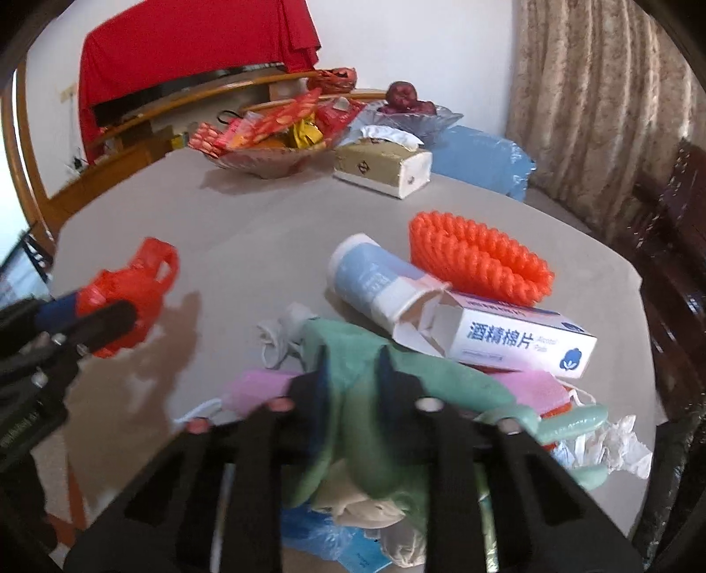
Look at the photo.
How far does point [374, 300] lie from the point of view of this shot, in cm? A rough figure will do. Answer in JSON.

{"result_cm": 15}

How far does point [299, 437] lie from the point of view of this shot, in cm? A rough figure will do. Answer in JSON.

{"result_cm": 7}

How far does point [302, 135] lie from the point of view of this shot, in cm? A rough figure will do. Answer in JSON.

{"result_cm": 37}

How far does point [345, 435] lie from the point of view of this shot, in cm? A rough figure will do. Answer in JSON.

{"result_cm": 9}

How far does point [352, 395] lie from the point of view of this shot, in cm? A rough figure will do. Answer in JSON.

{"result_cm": 10}

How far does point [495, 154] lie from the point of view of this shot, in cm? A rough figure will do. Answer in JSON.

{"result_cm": 55}

